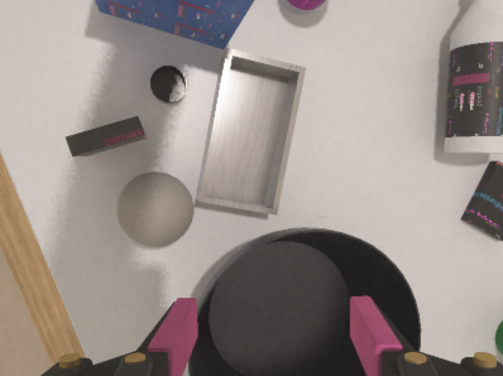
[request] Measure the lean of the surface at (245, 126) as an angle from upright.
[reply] ~90 degrees.
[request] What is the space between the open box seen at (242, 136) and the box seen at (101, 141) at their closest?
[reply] ~55 mm.
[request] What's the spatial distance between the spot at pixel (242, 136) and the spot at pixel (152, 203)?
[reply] ~119 mm.
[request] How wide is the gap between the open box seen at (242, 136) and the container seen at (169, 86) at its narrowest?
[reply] ~27 mm.
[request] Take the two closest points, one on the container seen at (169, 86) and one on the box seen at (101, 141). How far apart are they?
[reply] ~26 mm.
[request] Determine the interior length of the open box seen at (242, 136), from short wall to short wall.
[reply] ~126 mm.
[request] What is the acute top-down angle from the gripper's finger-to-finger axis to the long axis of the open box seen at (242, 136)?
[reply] ~78 degrees.
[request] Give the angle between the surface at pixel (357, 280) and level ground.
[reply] ~66 degrees.
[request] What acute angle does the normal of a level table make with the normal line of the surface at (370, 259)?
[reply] ~80 degrees.
